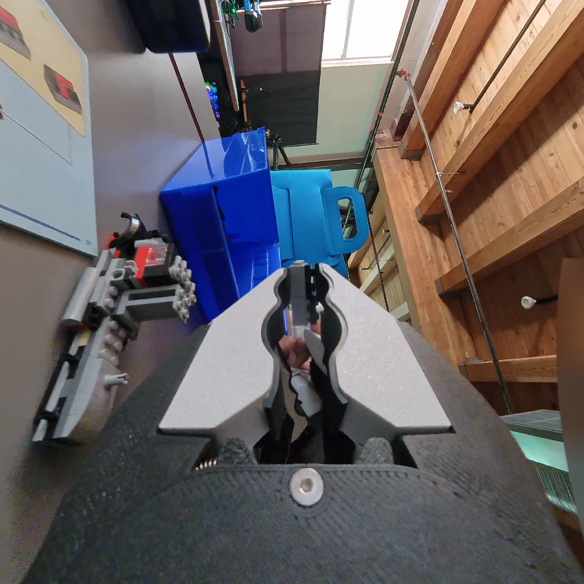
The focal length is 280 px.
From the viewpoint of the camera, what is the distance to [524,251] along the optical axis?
2648 millimetres

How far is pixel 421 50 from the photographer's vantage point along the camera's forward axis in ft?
12.246

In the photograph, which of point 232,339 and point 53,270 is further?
point 53,270

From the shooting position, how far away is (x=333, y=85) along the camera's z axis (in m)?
4.029

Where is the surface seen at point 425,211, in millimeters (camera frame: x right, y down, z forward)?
(2002, -1188, 4097)

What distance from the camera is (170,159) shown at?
0.312 meters

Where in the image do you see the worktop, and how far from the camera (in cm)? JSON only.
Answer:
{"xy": [17, 312], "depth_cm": 11.5}

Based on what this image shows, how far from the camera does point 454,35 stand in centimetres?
309.2

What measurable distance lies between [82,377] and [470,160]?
13.254ft

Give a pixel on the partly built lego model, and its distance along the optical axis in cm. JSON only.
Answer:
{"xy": [117, 316], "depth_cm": 14.6}

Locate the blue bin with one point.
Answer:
(225, 226)

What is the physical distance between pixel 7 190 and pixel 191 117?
0.386m

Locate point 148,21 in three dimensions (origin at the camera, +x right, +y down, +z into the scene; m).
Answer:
(-0.127, -0.239, 0.262)

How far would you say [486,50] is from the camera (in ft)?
10.031

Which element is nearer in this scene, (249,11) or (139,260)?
(139,260)

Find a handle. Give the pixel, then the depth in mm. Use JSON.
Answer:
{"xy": [332, 219], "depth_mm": 692}

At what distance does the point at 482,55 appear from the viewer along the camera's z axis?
10.214 feet

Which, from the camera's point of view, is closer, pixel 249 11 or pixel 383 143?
pixel 249 11

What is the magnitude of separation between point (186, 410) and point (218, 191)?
0.514 m

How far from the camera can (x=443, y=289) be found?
3.816 m

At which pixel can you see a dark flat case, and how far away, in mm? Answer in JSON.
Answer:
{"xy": [167, 7], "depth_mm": 255}

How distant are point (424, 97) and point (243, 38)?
2.459 metres

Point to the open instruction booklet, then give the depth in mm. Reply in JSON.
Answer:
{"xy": [20, 118], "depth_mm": 128}
